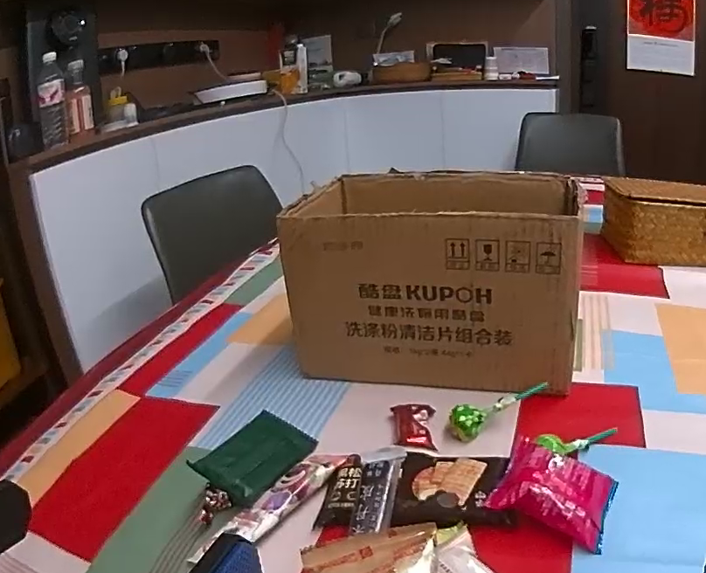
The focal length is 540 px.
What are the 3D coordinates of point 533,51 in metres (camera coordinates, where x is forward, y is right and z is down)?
(2.129, 0.724, -1.067)

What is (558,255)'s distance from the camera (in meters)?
0.350

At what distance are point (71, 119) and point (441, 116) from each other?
149.0 cm

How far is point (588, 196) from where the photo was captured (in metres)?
1.055

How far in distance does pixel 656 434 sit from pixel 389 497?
8.07 inches

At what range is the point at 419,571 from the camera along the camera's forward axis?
218 mm

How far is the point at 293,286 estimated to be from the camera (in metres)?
0.439

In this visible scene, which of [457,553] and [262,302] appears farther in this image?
[262,302]

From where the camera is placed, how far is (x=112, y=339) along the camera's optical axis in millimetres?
1202

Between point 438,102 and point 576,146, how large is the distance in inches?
25.03

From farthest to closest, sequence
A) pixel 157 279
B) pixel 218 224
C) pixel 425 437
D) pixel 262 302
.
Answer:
pixel 157 279, pixel 218 224, pixel 262 302, pixel 425 437

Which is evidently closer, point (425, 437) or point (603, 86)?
point (425, 437)

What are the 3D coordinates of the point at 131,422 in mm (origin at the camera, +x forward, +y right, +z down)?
(451, -206, 112)

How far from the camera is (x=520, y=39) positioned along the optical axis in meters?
2.167

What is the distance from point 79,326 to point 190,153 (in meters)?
0.563

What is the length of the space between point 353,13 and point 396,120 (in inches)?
26.77

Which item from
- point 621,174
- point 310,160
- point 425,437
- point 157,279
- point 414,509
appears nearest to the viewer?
point 414,509

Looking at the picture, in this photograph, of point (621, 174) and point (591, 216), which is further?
point (621, 174)

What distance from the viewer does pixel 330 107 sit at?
7.081ft

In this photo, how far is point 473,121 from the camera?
2116 millimetres

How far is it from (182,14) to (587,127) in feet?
5.206

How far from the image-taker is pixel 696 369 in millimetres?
401

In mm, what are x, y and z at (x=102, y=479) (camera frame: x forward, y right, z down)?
(379, -208, 140)
